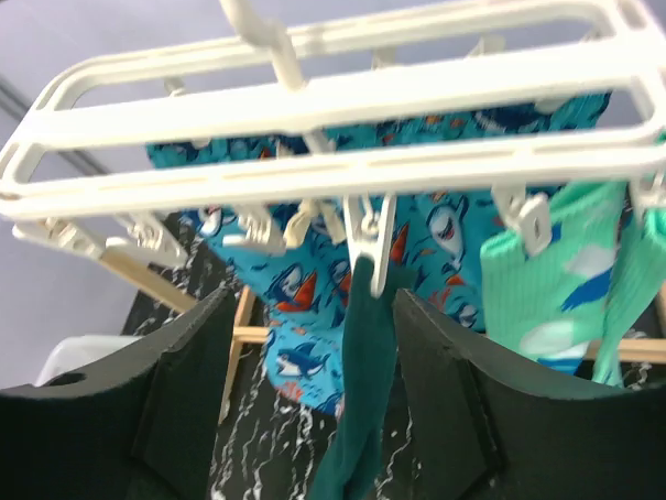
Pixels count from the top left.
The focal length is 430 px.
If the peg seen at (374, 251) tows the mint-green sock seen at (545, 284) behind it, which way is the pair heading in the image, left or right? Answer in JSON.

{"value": "left"}

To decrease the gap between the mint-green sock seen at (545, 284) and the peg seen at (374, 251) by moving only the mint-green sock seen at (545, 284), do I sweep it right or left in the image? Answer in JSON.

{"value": "left"}

